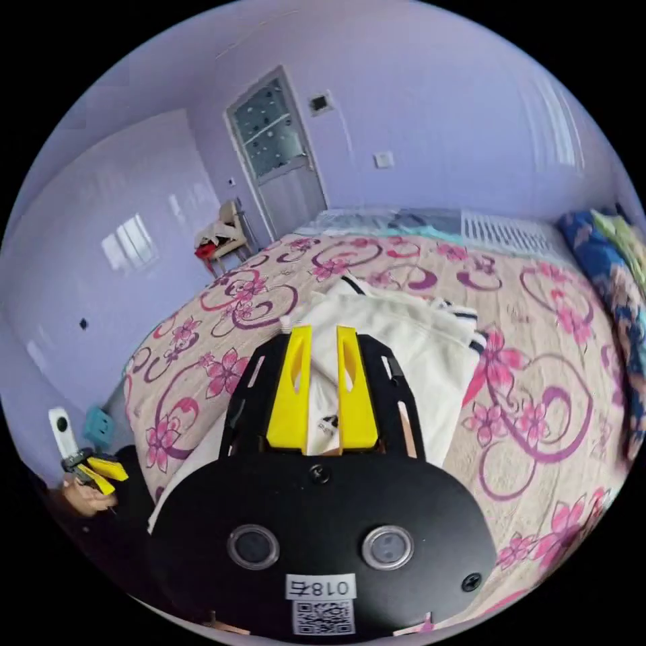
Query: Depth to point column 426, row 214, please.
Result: approximately 0.845 m
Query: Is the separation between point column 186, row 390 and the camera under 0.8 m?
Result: yes
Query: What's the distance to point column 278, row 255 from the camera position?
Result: approximately 0.838 m
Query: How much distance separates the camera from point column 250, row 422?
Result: approximately 0.065 m
